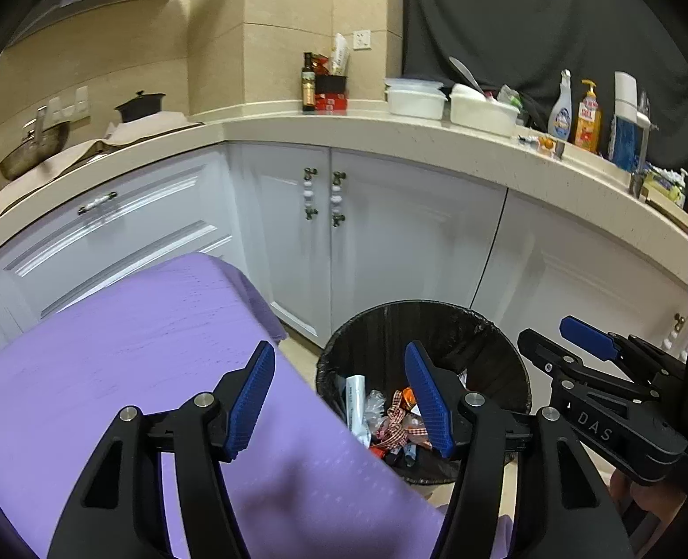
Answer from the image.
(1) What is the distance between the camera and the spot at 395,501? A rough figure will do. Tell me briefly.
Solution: 13 cm or so.
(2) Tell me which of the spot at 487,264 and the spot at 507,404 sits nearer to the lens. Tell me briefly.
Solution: The spot at 507,404 is closest.
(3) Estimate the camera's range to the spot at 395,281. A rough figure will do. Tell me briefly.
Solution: Roughly 56 cm from the viewpoint.
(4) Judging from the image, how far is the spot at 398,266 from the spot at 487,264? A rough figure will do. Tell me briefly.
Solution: The distance is about 18 cm.
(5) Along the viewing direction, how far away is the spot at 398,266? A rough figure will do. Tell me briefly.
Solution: Close to 54 cm.
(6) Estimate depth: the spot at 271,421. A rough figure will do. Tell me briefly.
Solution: About 18 cm.
